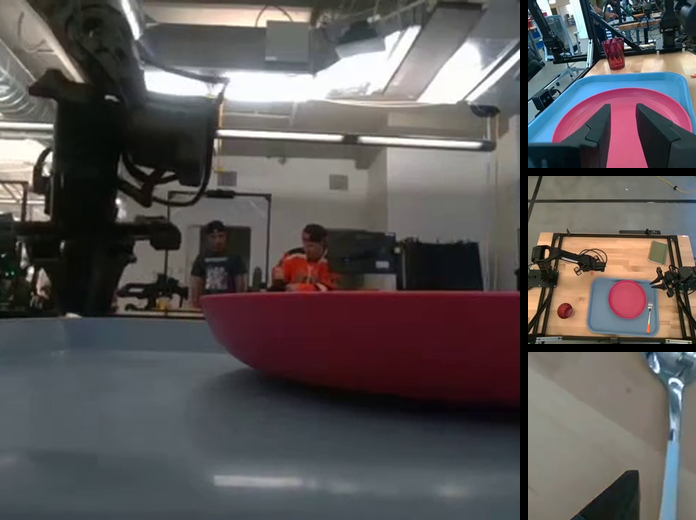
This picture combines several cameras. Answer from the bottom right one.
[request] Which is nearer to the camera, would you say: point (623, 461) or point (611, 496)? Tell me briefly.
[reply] That's point (611, 496).
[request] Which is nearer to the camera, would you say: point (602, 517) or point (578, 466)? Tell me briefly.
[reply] That's point (602, 517).
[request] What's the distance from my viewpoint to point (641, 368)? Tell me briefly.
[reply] Approximately 13.7 cm.
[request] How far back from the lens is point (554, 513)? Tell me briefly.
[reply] 13.1 cm, roughly.
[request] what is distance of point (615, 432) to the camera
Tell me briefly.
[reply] Depth: 13.4 cm.
